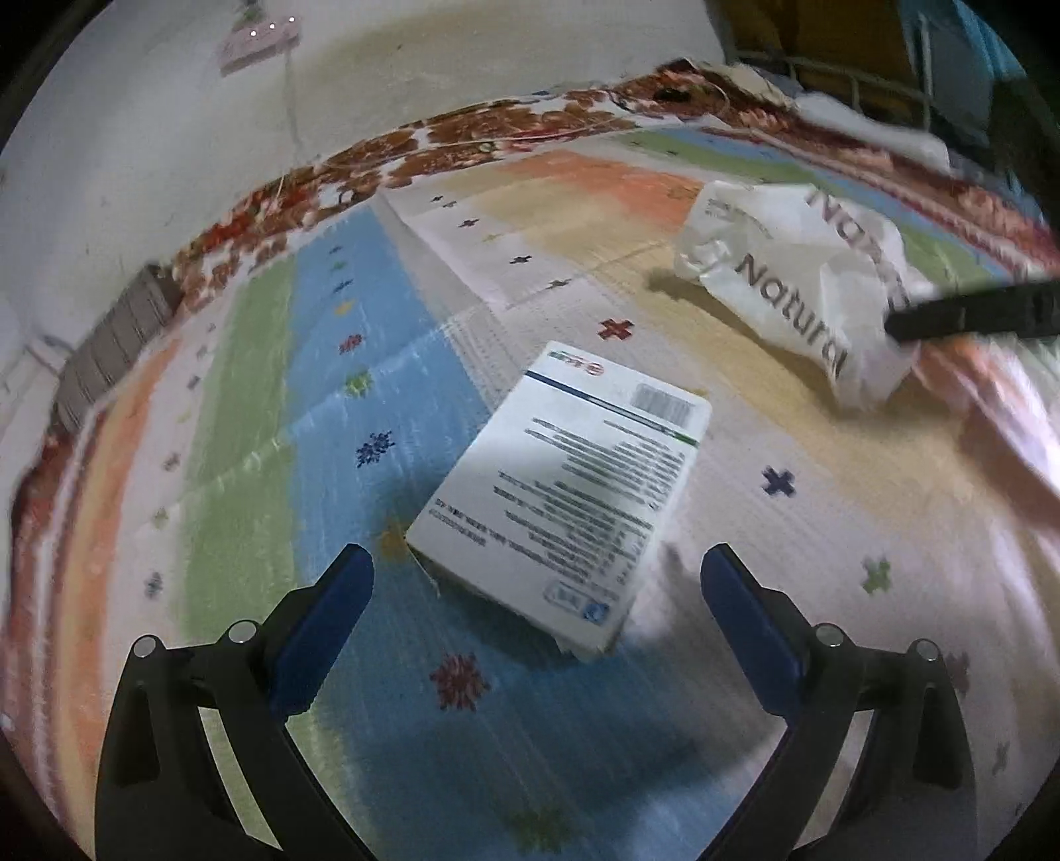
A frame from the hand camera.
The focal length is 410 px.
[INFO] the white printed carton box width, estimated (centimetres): 7
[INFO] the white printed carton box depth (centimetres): 13
